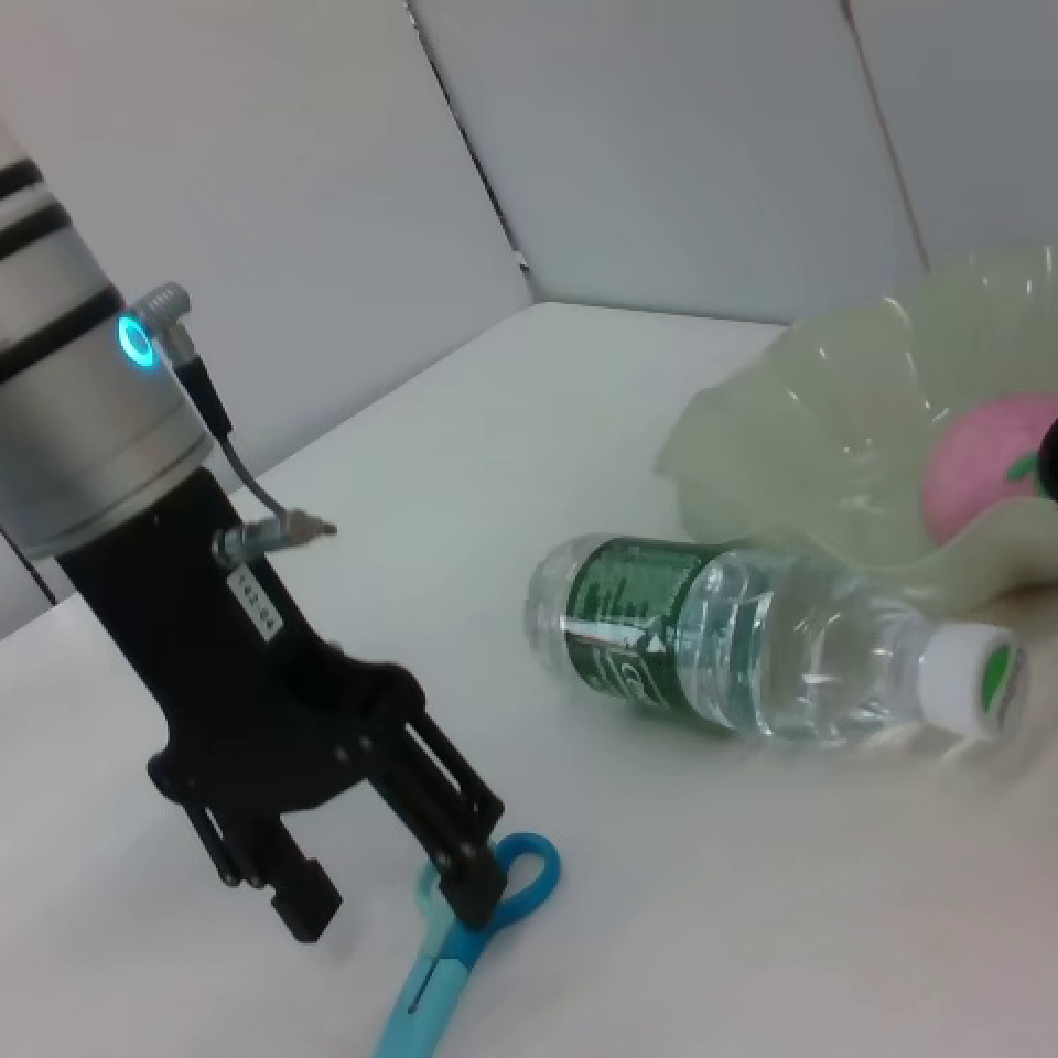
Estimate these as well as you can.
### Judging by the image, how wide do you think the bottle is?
6.1 centimetres.

